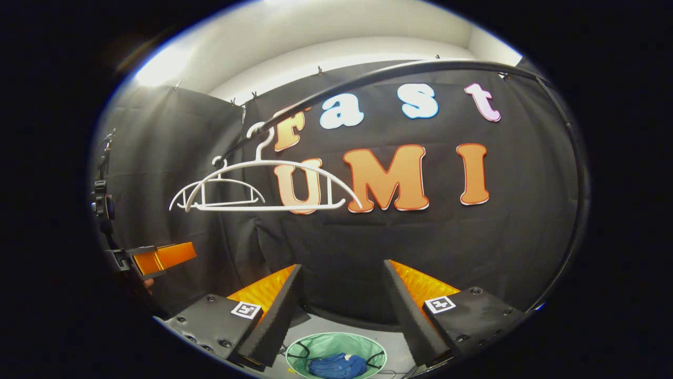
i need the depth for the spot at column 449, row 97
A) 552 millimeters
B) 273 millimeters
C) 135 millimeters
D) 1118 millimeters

A

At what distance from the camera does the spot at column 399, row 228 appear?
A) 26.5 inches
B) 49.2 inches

A

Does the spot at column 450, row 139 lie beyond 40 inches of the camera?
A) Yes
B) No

B

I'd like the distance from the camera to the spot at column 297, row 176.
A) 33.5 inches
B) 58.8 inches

A

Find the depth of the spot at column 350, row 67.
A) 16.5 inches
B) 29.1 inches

B

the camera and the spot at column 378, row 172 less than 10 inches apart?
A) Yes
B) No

B

